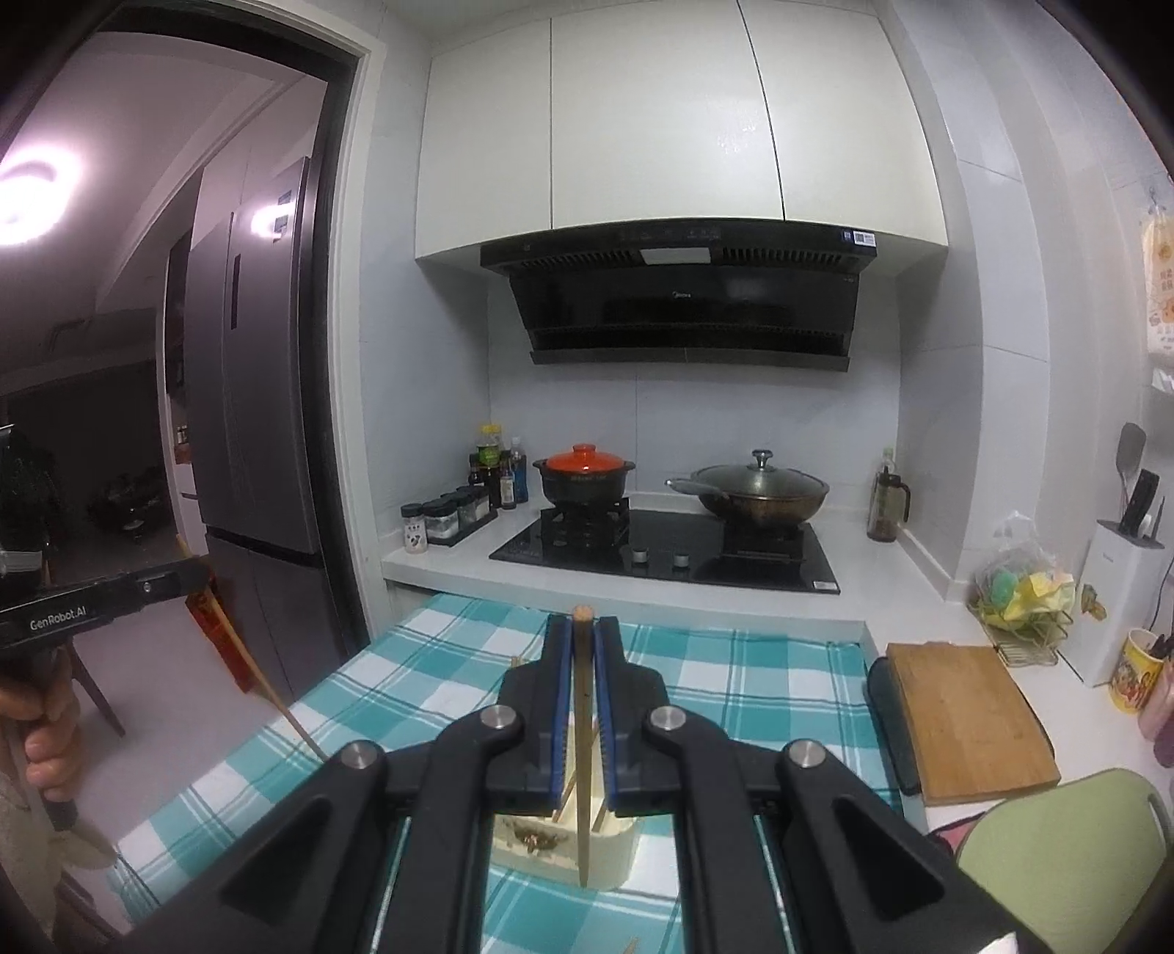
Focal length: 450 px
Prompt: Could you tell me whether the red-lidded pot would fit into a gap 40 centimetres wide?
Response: Yes.

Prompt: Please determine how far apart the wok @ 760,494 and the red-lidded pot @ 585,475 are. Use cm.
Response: 39.2 centimetres.

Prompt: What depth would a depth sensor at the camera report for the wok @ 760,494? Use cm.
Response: 86.0 centimetres.

